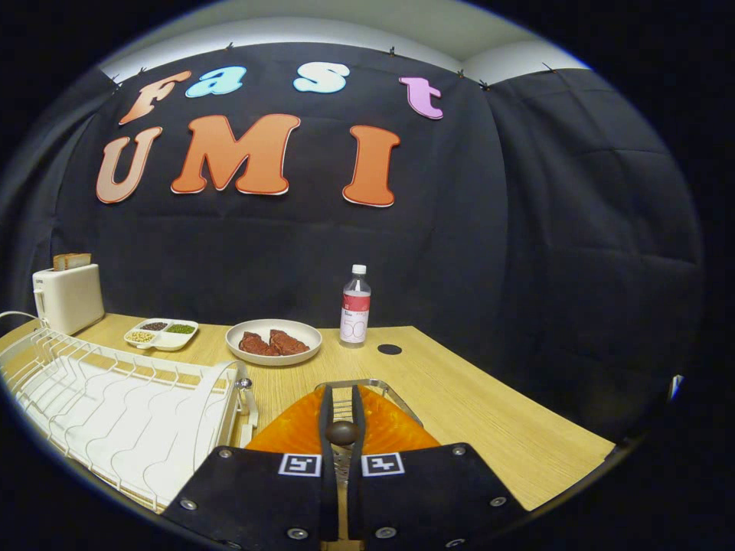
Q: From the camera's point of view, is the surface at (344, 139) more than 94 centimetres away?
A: No
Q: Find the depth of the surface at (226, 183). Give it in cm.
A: 55.6
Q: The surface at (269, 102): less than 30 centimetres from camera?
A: No
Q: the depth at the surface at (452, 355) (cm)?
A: 48.3
